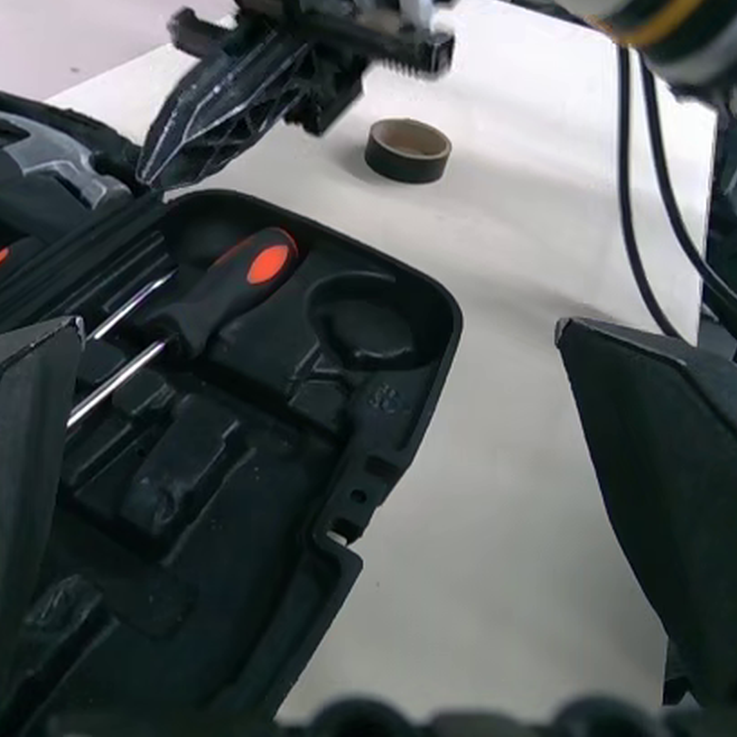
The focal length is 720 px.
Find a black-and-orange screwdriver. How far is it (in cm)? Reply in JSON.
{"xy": [251, 271], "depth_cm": 26.9}
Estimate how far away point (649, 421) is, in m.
0.08
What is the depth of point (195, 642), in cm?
17.5
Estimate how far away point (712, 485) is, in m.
0.07
